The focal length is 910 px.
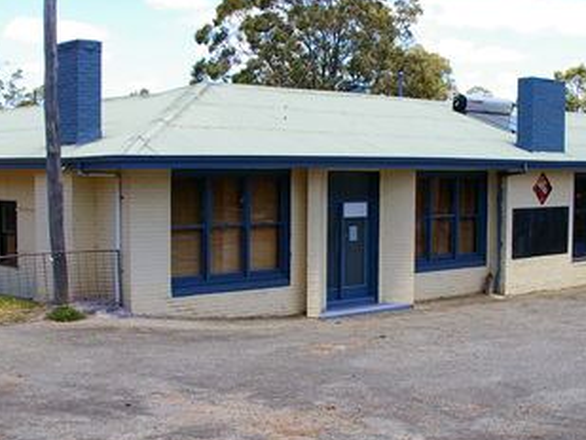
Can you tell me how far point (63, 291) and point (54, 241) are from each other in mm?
858

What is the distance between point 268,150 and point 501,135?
8.59 meters

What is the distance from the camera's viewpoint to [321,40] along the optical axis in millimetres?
44184

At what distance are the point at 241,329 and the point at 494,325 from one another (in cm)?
446

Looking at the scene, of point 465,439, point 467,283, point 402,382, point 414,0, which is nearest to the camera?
point 465,439

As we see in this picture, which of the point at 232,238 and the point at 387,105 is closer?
the point at 232,238

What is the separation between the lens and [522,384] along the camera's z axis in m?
11.3

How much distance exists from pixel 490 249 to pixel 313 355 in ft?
28.1

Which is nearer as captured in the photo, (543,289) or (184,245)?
(184,245)

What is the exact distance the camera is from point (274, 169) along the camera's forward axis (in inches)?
654

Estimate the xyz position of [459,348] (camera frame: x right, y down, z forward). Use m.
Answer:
(2.51, 1.92, 13.64)

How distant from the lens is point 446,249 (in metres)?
19.7

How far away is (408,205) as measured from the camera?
18.1m

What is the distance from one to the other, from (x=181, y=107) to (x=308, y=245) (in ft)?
12.9

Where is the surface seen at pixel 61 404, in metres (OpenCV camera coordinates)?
(-2.47, 1.98, 9.83)

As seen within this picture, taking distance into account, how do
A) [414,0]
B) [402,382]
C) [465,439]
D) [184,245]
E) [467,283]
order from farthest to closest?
[414,0]
[467,283]
[184,245]
[402,382]
[465,439]

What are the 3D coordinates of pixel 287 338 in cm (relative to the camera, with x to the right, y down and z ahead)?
(-9, 185, 1424)

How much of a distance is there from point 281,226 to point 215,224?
1377 millimetres

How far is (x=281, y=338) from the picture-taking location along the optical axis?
14.2 meters

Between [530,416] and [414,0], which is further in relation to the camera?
[414,0]

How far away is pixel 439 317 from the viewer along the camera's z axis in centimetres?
1682

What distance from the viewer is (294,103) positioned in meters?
20.4

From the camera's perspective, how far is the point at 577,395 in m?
10.7
